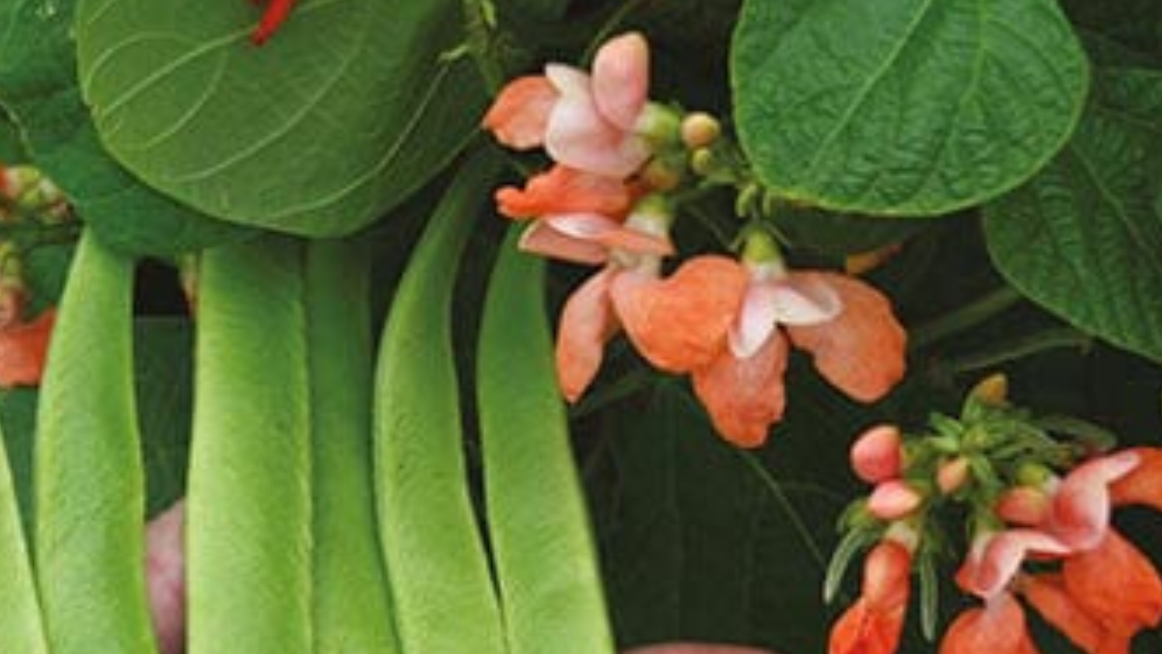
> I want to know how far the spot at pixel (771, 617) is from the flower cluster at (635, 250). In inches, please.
4.9 in.
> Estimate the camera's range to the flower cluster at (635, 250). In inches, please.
27.1 in.
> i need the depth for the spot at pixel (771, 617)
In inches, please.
31.4 in.
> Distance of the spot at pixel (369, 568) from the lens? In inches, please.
30.1 in.
